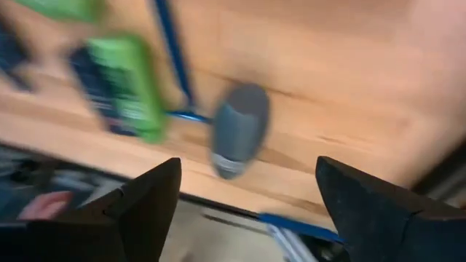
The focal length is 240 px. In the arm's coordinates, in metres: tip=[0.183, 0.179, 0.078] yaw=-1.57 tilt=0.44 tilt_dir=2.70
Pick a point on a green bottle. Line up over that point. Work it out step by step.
Green bottle: pixel (120, 52)
Where the gripper would land: (271, 72)
Error right in the image ≈ -0.103 m
Error up in the image ≈ 0.016 m
Image right, in the arm's axes = (cos(yaw), sin(yaw)) = (cos(-1.57), sin(-1.57)) = (0.001, -1.000)
Image up, in the arm's axes = (-sin(yaw), cos(yaw)) = (1.000, 0.001)
Move = error right × image right + error up × image up = -0.103 × (0.001, -1.000) + 0.016 × (1.000, 0.001) = (0.016, 0.103) m
Target = tip + move = (0.183, 0.179) + (0.016, 0.103) = (0.199, 0.282) m
Length of the move = √(0.016² + 0.103²) = 0.104 m
Lined up before the move (within 0.02 m)? 0.104 ≥ 0.02, so no
